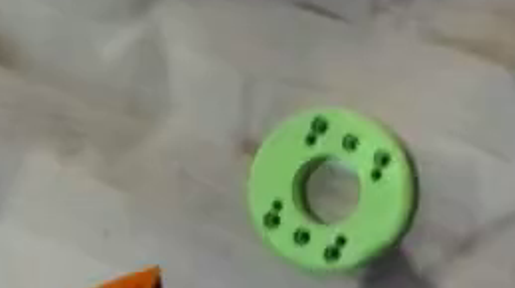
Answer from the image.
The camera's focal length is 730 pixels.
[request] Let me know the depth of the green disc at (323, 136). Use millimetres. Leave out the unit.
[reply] 386
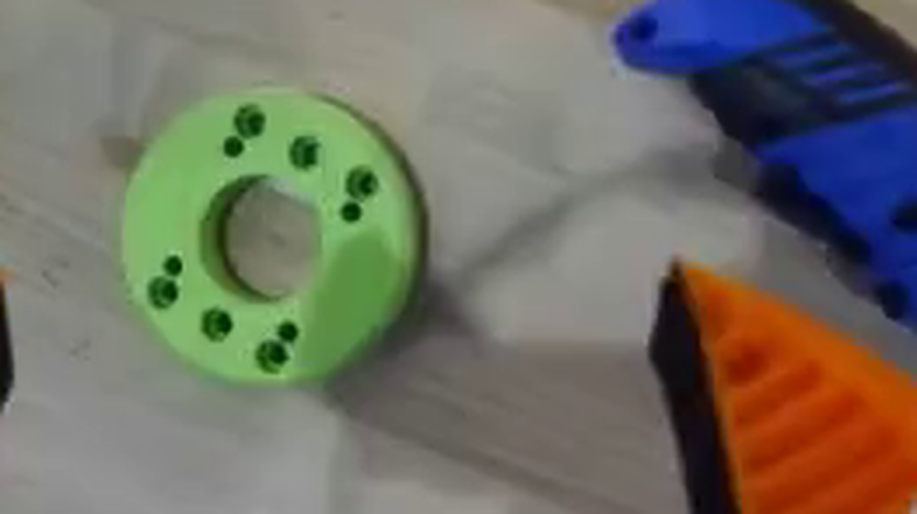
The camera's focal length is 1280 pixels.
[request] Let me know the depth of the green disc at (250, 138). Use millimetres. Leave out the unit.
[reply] 376
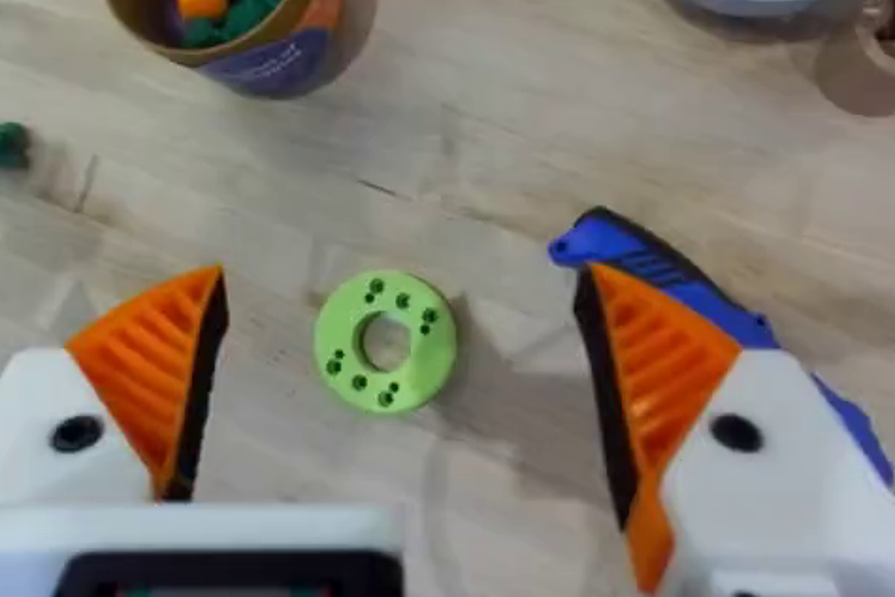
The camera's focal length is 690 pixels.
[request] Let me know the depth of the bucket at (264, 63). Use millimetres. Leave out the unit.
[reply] 425
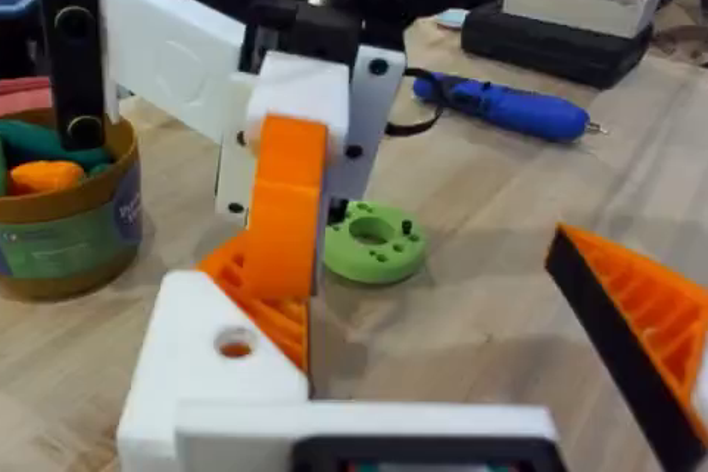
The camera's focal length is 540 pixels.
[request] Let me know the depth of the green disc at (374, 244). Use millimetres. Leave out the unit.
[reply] 452
